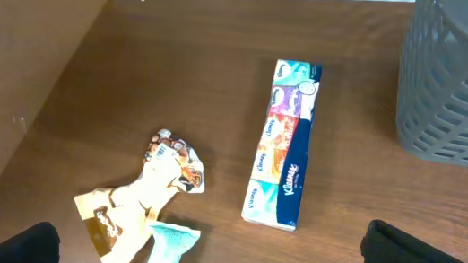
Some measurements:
**Question:** From the camera's view, to sweep the long tissue pack away from the gripper, do you sweep to the left?
**Answer:** no

**Question:** Starting at the teal packet seen at (177, 238) in the picture, which horizontal direction leads toward the long tissue pack, right or left?
**Answer:** right

**Question:** If the gripper needs to retreat from the teal packet seen at (177, 238), does it go right or left from the camera's viewpoint?
**Answer:** right

